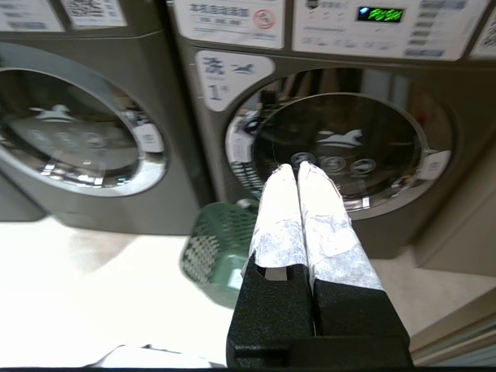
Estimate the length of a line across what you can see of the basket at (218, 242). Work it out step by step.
Real size: about 28.0 cm
Opposite edges: (204, 292), (230, 203)
Size in the image = sqrt((230 - 204)^2 + (292 - 203)^2) = 93 px
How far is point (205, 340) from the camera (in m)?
1.140
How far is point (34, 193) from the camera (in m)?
1.167
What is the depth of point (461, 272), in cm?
125.7
